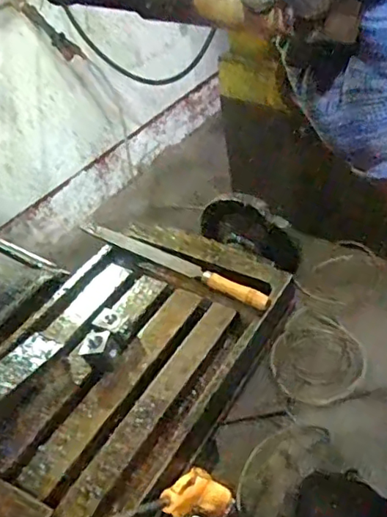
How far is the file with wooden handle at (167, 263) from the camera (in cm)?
66.1
